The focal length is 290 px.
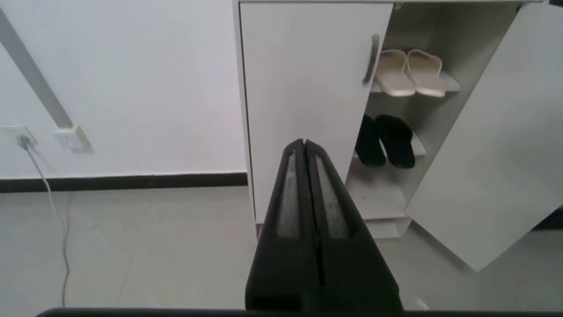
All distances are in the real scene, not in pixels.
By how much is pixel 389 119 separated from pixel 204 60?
2.072ft

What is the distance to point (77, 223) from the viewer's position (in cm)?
114.8

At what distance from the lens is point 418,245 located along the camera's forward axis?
1137mm

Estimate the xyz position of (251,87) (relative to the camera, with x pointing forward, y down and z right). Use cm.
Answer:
(59.7, -15.6, -6.1)

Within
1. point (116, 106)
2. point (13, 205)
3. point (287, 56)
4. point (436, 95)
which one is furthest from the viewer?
point (13, 205)

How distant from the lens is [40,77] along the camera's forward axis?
87.5 centimetres

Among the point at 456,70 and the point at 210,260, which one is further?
the point at 210,260

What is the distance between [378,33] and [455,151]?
0.44 m

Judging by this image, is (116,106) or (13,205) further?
(13,205)

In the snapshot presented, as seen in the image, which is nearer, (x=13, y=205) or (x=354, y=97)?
(x=354, y=97)

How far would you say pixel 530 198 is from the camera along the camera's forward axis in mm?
687

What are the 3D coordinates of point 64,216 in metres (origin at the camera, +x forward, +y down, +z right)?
(1.166, 0.217, -0.882)

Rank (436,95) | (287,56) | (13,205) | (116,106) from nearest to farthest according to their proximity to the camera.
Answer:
(287,56), (436,95), (116,106), (13,205)

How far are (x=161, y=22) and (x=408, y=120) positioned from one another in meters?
0.85

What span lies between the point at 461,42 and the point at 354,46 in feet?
1.27

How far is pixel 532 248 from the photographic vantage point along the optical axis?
1.15m

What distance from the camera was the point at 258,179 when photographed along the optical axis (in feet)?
2.64

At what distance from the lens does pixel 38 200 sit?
121.1cm

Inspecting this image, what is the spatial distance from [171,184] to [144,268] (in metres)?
0.36

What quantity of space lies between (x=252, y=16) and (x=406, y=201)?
2.804ft

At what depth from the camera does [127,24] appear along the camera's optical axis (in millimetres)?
790

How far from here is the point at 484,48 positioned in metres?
0.66

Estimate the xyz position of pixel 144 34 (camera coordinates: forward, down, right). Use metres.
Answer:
(0.814, -0.365, -0.387)
